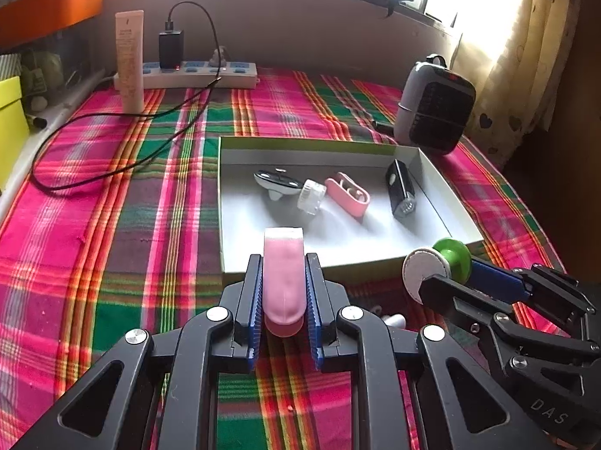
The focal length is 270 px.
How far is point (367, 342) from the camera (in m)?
0.06
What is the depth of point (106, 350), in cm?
12.6
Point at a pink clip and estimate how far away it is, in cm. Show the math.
Position in the image: (348, 194)
Edge pixels: (327, 178), (366, 209)
Apparent size = √((366 - 327)² + (209 - 178)²) = 50 px
Actual size ≈ 4.7 cm
Distance from the camera = focal length · actual size / apparent size = 270 · 4.7 / 50 = 25.4 cm
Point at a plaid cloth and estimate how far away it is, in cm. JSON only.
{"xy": [130, 224], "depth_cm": 20.1}
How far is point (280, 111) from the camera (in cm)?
38.2
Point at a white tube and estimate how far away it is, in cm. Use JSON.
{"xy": [130, 59], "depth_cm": 27.1}
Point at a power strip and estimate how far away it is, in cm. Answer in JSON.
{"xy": [196, 74], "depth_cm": 39.2}
